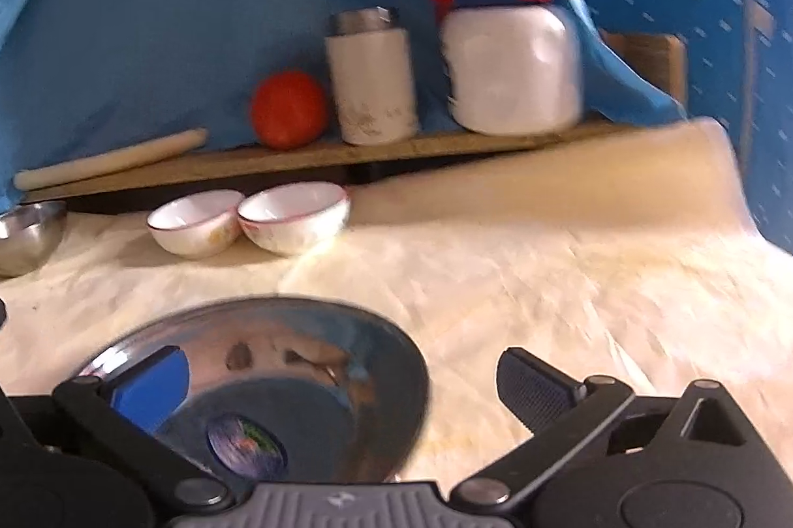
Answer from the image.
What's the grasp width for the tomato?
a) 0.8 inches
b) 1.5 inches
c) 2.8 inches
c

Give me the depth of the low wooden shelf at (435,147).
a) 8.9 inches
b) 14.6 inches
c) 23.9 inches
d) 39.1 inches
b

Camera distance of the cream paper-covered counter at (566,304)?
a) 15.3 inches
b) 25.3 inches
c) 41.8 inches
d) 9.2 inches
d

Need depth of the tomato from the camera.
a) 15.4 inches
b) 31.5 inches
a

Given the pale rolling pin and the metal lid, return the one closer to the camera.
a) the metal lid
b) the pale rolling pin
a

